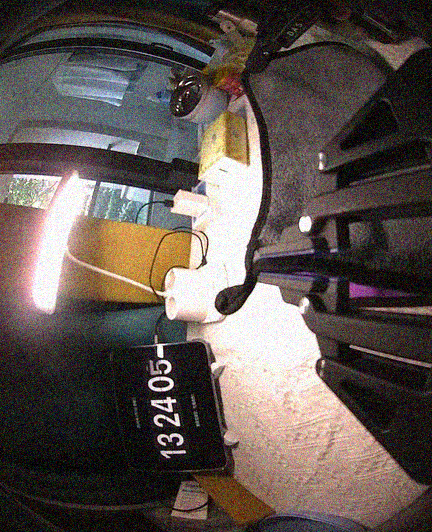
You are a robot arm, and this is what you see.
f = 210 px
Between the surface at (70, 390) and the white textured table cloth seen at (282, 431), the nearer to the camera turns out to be the white textured table cloth seen at (282, 431).
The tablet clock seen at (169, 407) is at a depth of 0.275 m.
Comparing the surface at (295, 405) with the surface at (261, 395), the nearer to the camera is the surface at (295, 405).
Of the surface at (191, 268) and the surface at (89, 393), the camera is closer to the surface at (89, 393).
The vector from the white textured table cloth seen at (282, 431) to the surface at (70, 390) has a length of 0.346 m.
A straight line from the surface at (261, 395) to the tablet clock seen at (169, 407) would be 0.159 m long.
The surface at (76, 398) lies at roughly 0.244 m from the camera.
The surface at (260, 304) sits 0.256 m from the camera.
